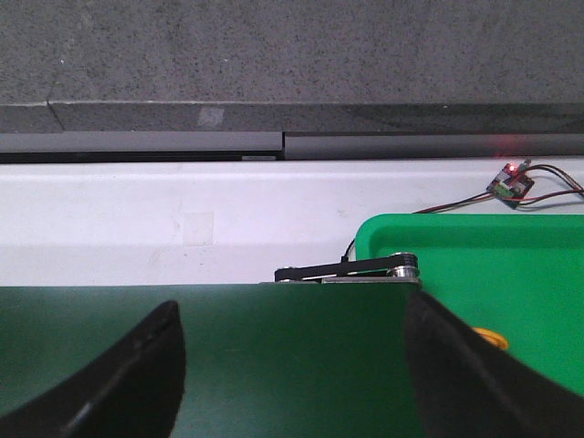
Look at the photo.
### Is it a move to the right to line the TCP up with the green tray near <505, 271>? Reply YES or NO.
YES

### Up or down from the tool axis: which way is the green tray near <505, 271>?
down

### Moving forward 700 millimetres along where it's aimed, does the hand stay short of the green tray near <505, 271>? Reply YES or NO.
NO

